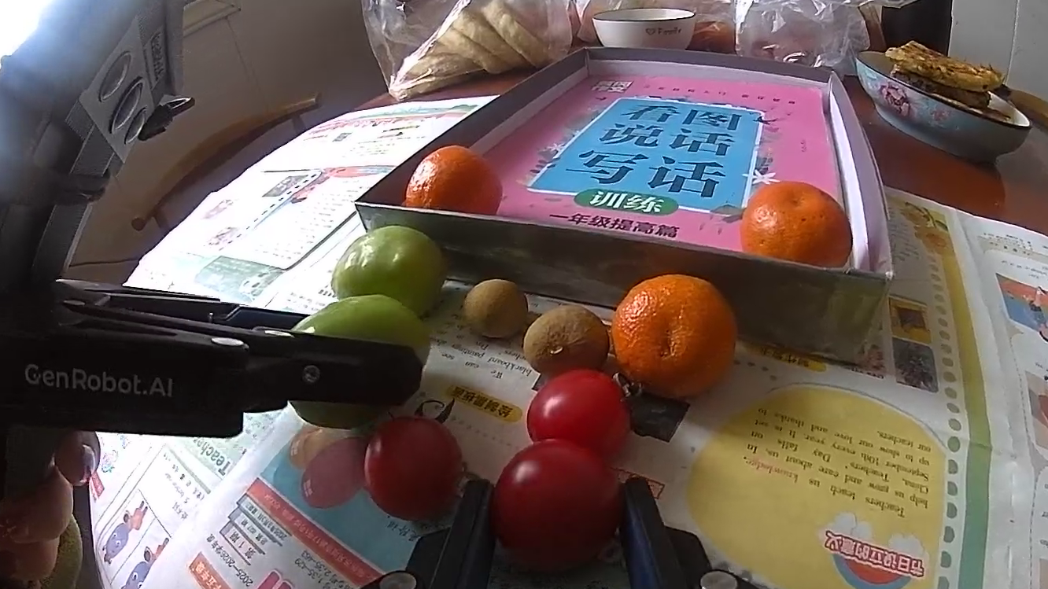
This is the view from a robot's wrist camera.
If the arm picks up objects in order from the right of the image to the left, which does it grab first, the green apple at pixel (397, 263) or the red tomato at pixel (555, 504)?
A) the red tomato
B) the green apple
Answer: A
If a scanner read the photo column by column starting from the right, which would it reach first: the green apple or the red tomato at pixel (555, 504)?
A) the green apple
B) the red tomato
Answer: B
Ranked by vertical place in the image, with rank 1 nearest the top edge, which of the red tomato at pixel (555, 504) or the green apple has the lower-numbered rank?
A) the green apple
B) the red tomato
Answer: A
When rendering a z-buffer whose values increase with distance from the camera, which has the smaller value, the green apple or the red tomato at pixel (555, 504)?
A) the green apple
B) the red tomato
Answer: B
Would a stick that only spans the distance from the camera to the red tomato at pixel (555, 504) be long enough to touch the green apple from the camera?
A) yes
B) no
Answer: B
